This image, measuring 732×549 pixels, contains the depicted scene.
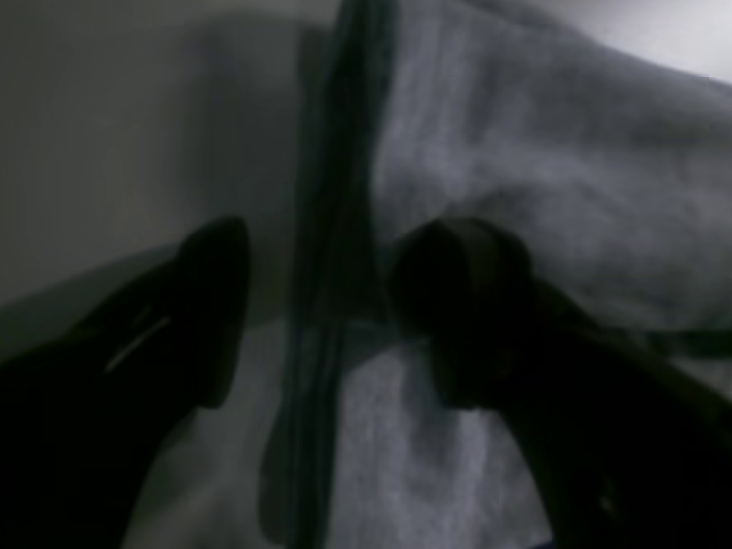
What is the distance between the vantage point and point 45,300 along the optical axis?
4.29 inches

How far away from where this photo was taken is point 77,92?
0.363 feet

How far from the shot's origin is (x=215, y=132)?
122 mm

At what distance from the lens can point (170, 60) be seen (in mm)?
117

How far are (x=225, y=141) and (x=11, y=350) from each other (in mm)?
75

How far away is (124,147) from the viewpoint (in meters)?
0.115

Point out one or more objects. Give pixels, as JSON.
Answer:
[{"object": "T-shirt", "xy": [595, 193]}]

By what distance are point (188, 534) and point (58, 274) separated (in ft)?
0.259

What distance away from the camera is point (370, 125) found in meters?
0.115

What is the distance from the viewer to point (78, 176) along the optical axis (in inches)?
4.40

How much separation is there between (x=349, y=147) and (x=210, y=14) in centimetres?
5.5

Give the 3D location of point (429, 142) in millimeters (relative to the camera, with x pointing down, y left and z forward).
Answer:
(-36, -17, 123)

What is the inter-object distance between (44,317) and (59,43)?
70 mm

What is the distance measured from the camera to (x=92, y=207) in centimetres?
11.3

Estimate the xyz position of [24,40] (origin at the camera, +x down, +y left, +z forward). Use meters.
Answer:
(-0.058, 0.085, 0.106)
